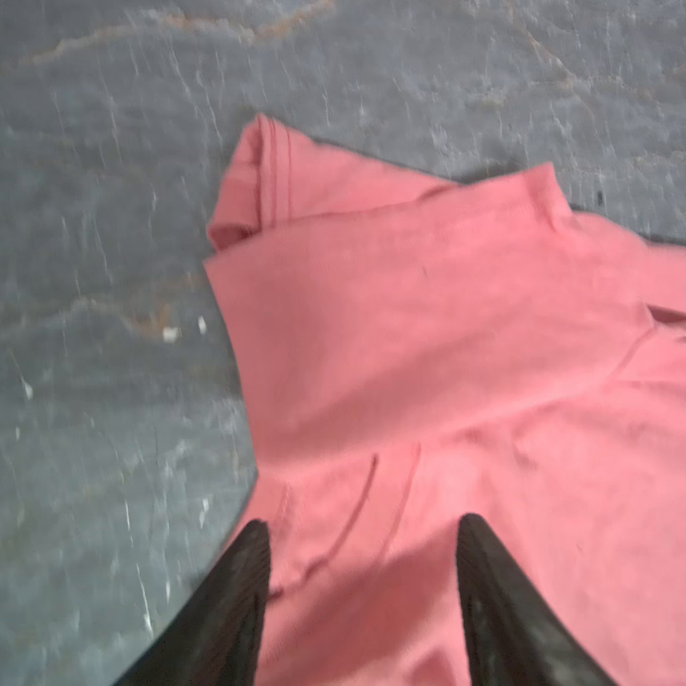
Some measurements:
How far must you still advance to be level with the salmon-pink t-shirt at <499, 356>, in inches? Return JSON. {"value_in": 4.2}
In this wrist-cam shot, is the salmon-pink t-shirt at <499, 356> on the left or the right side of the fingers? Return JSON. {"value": "right"}
